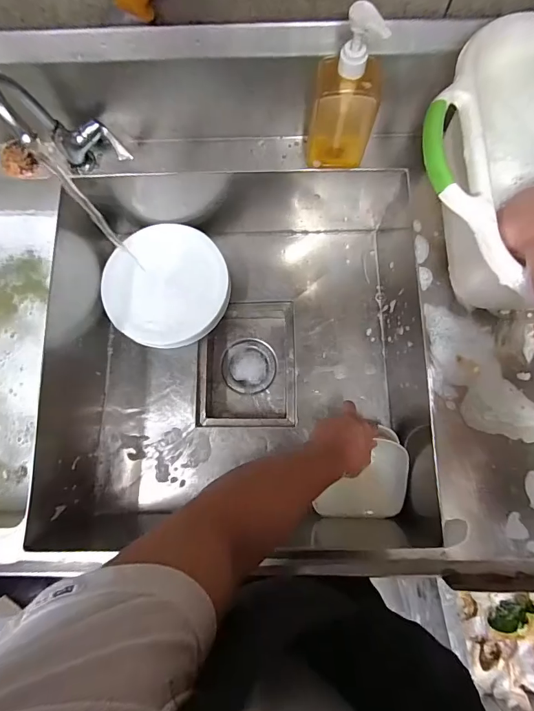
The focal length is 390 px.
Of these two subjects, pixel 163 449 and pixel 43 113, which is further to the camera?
pixel 163 449

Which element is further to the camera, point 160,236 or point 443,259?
point 160,236

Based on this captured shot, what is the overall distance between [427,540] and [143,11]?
793 mm

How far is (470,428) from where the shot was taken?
52.2 cm

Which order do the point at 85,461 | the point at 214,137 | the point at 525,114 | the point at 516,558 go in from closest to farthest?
the point at 525,114
the point at 516,558
the point at 214,137
the point at 85,461

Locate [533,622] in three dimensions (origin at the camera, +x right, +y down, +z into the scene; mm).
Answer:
(460, 460, 695)

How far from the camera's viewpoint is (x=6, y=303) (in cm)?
68.3

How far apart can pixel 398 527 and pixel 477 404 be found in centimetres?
24.8

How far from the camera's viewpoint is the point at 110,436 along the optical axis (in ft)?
2.417

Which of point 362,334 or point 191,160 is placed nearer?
point 191,160

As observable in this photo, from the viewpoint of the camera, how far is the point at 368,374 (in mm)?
743

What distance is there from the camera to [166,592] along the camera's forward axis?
23.9 cm

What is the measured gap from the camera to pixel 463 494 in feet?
1.694

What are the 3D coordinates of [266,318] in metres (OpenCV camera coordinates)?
(-0.001, -0.081, 0.827)

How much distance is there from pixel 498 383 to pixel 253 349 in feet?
1.518

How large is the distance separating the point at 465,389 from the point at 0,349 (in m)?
0.737

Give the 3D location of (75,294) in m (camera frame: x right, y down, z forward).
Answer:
(-0.316, -0.102, 0.648)

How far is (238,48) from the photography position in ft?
1.542

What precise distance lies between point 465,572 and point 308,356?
0.404m

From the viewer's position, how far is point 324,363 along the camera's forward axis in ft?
2.447

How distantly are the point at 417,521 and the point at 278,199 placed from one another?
0.641 meters

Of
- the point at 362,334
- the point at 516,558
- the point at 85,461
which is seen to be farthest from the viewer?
the point at 362,334

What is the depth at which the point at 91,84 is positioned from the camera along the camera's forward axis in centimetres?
52.8
